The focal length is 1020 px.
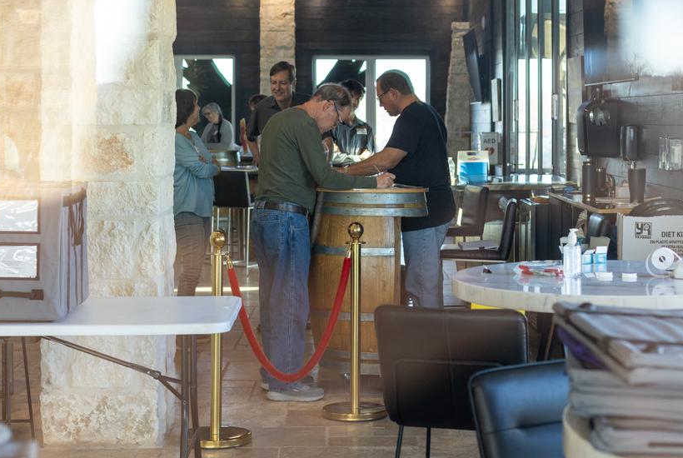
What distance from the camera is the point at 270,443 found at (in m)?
4.29

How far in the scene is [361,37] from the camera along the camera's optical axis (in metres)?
15.3

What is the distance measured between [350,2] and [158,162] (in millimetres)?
11507

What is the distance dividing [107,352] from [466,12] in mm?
11927

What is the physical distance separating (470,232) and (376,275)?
2.00 m

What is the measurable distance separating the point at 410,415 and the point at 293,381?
163cm

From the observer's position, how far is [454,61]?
49.0ft

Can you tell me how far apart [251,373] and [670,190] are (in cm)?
259

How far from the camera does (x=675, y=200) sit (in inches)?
184

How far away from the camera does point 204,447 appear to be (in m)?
4.20

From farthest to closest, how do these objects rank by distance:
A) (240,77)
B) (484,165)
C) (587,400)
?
1. (240,77)
2. (484,165)
3. (587,400)

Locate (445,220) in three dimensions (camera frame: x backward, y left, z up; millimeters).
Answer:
(-5549, -565, 48)

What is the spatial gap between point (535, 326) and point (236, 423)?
2.58m

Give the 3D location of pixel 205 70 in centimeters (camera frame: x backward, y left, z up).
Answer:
(-1542, 206, 240)

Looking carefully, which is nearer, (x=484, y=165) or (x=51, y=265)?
(x=51, y=265)

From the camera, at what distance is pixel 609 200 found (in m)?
5.89

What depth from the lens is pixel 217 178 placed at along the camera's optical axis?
9.11m

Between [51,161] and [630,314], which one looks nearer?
[630,314]

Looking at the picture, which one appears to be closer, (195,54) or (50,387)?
(50,387)

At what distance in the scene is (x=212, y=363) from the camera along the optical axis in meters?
4.15

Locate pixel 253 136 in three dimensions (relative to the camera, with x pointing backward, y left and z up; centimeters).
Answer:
(-735, 63, 66)

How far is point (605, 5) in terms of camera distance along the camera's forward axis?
7116 mm

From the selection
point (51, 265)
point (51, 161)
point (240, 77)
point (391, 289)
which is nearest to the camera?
point (51, 265)
